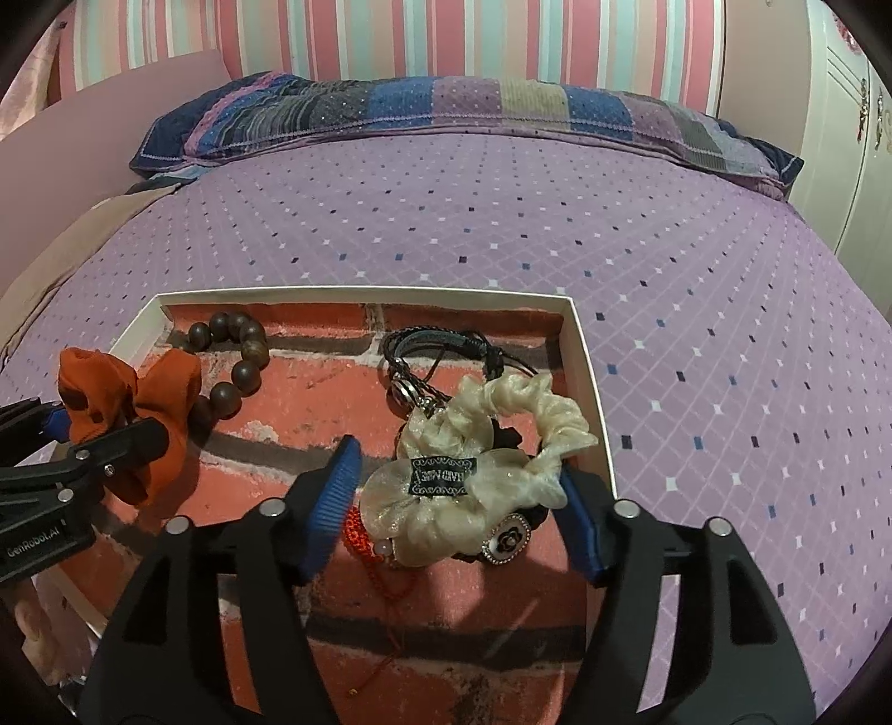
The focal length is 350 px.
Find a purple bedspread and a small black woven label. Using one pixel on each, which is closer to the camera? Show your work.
Purple bedspread: pixel (738, 353), depth ~ 19.9 cm
Small black woven label: pixel (435, 474), depth ~ 12.4 cm
Depths: 12.4 < 19.9
Closer: small black woven label
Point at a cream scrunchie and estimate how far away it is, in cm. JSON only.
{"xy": [428, 530], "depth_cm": 10.8}
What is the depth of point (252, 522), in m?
0.065
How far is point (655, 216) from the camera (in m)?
0.359
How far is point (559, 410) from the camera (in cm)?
11.0
